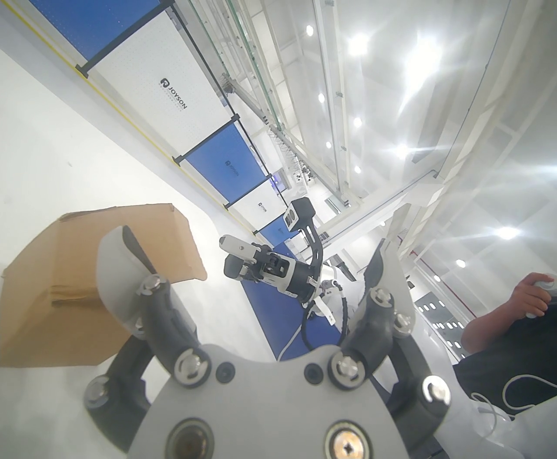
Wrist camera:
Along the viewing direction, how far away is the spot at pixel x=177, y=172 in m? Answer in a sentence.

The spot at pixel x=177, y=172 appears at a camera distance of 3.00 metres.

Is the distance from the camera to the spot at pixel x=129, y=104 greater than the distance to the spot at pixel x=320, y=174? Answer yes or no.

No.

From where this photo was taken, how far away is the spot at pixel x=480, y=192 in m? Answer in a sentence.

The estimated depth of the spot at pixel x=480, y=192 from the camera is 4.45 metres.

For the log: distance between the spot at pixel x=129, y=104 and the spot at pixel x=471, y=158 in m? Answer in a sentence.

The segment joining the spot at pixel x=129, y=104 and the spot at pixel x=471, y=158 has a length of 6.46 metres.

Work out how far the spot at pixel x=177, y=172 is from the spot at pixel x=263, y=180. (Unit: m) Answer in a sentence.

The segment joining the spot at pixel x=177, y=172 and the spot at pixel x=263, y=180 has a length of 1.62 metres.

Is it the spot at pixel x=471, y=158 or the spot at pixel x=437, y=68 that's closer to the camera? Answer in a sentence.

Looking at the spot at pixel x=471, y=158 and the spot at pixel x=437, y=68, the camera sits closer to the spot at pixel x=437, y=68.

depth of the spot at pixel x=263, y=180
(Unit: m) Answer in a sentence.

In this image, the depth of the spot at pixel x=263, y=180 is roughly 4.06 metres.

